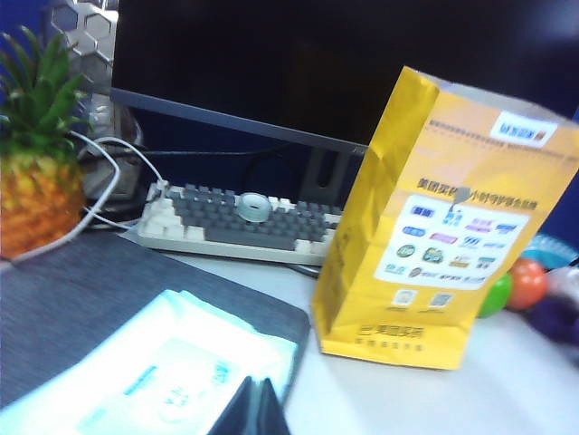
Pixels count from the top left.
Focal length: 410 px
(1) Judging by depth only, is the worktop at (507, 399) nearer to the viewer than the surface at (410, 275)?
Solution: No
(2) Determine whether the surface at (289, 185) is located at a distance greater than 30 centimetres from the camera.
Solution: Yes
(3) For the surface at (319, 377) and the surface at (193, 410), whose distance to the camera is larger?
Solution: The surface at (319, 377)
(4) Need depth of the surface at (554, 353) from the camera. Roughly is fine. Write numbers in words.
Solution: Fifty-two centimetres
